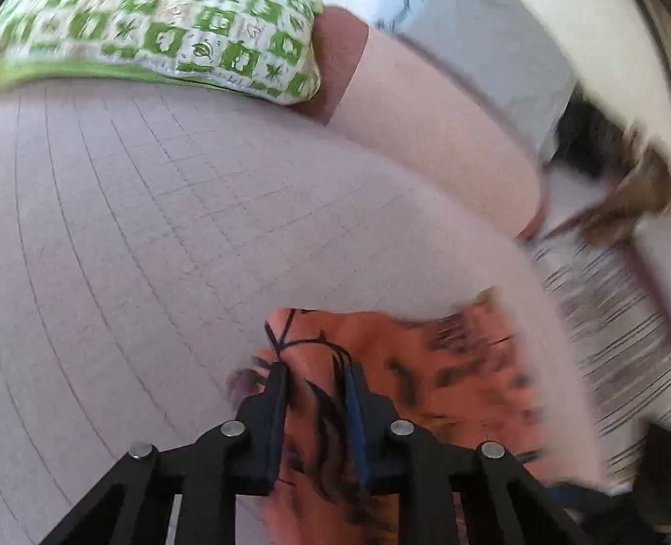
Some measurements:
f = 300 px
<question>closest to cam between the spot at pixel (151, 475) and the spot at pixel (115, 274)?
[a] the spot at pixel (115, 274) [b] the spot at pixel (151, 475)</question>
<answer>b</answer>
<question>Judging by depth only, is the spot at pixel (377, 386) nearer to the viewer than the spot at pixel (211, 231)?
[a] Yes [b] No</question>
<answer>a</answer>
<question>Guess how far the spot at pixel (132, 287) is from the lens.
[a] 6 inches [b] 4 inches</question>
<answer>a</answer>
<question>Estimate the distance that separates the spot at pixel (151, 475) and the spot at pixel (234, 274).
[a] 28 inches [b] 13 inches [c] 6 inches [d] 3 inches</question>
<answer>c</answer>
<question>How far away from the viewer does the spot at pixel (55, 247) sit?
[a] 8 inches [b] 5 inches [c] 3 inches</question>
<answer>b</answer>
